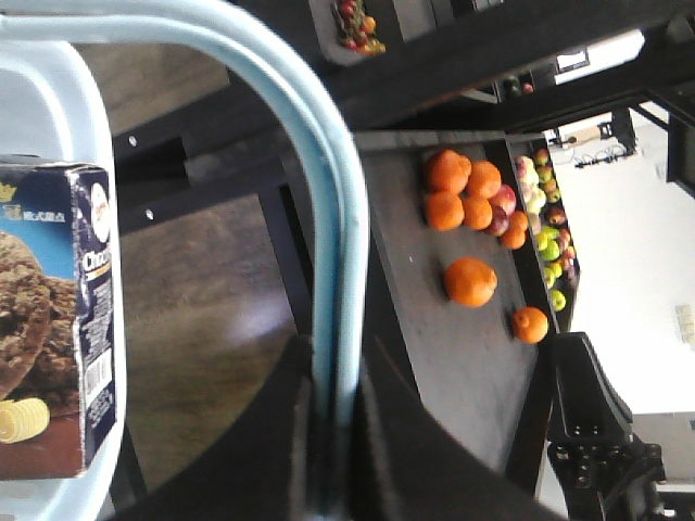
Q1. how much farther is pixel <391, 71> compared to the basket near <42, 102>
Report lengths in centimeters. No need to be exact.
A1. 45

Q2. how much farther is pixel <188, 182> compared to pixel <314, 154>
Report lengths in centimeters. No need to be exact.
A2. 74

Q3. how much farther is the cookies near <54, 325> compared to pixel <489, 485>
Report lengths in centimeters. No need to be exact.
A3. 14

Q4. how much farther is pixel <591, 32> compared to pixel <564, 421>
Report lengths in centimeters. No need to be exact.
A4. 16

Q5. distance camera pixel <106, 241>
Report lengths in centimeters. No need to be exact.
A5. 23

